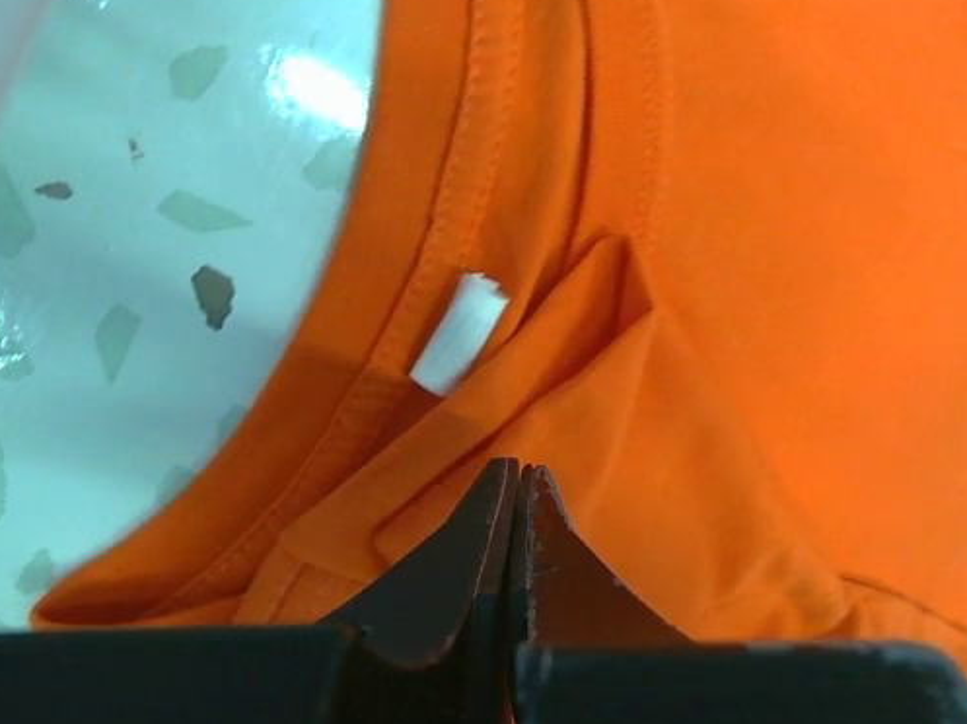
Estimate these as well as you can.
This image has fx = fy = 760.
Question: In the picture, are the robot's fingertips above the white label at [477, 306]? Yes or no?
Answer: No.

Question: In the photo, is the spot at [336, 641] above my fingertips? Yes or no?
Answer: No.

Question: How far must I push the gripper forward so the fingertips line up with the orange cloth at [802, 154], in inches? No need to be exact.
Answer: Approximately 3 in.

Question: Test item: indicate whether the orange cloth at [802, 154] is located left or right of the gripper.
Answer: Right for the orange cloth at [802, 154].

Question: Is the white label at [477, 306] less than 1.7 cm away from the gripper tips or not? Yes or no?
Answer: no

